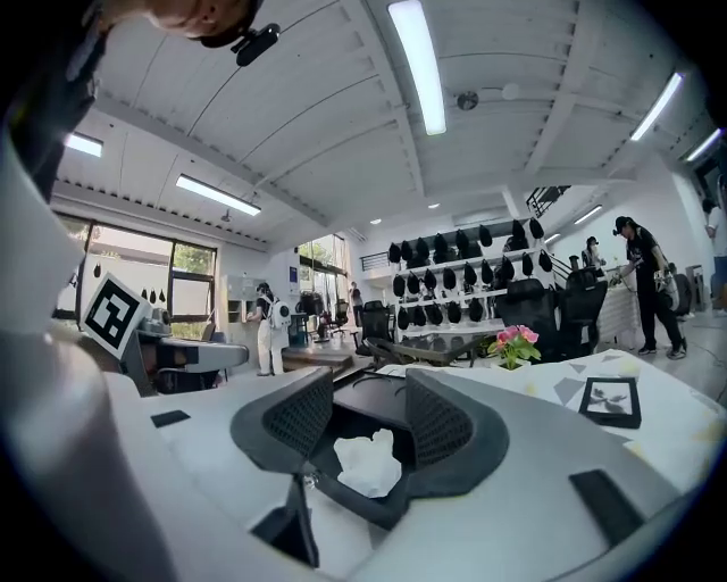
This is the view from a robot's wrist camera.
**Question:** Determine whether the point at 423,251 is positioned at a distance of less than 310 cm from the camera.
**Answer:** Yes

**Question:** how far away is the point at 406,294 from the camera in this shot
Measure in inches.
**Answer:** Roughly 83.4 in from the viewpoint.

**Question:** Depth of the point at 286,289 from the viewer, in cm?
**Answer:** Estimated at 460.4 cm.

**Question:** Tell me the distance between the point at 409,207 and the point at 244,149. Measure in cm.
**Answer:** Estimated: 243.9 cm.

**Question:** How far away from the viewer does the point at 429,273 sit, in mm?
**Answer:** Looks like 1911 mm.

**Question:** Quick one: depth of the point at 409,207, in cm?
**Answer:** I'd say 265.0 cm.

